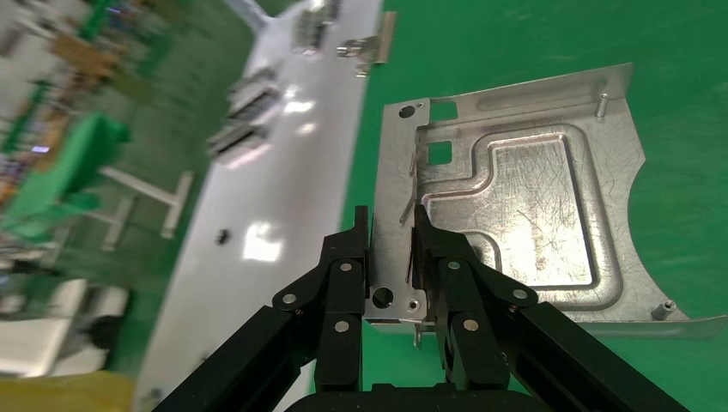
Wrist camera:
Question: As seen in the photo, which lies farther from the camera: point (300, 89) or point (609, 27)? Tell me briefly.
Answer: Point (300, 89) is deeper.

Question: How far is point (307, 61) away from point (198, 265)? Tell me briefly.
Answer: Just about 43.4 cm.

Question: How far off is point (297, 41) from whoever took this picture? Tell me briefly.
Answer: 78.1 cm from the camera.

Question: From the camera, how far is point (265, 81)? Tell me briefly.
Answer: Roughly 76.1 cm.

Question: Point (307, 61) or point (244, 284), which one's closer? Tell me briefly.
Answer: Point (244, 284), I think.

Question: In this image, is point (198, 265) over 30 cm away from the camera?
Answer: yes

